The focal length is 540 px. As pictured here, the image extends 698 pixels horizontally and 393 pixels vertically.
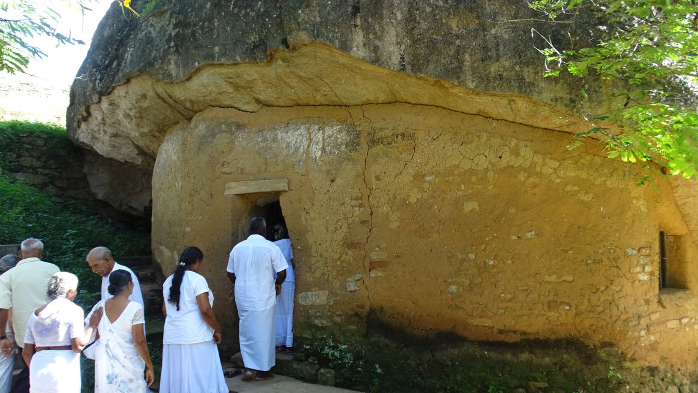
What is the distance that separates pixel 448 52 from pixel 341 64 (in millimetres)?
974

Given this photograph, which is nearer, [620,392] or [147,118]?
[620,392]

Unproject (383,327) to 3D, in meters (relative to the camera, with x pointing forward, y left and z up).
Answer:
(5.00, -0.32, -1.21)

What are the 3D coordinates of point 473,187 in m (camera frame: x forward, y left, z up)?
(4.85, -1.12, 0.08)

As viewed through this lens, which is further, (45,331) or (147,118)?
(147,118)

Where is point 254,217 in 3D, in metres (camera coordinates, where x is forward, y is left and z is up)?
(5.44, 0.95, -0.21)

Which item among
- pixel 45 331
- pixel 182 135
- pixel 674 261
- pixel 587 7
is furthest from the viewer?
pixel 182 135

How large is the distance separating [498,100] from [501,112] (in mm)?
143

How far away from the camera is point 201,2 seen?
18.4 ft

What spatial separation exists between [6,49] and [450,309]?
416 centimetres

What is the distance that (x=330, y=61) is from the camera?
494 centimetres

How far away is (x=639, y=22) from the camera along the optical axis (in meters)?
4.31

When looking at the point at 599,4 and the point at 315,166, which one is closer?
the point at 599,4

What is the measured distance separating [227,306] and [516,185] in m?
3.13

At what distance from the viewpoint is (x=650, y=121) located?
12.7 ft

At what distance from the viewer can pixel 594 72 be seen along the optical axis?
4343 millimetres

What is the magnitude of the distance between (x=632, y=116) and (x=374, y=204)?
7.50ft

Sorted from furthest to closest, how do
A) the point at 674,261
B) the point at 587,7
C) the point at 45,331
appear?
the point at 674,261
the point at 587,7
the point at 45,331

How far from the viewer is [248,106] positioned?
577 centimetres

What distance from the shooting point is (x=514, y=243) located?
4.73 metres

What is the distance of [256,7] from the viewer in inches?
204

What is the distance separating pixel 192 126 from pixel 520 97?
366cm

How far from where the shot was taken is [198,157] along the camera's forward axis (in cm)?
600
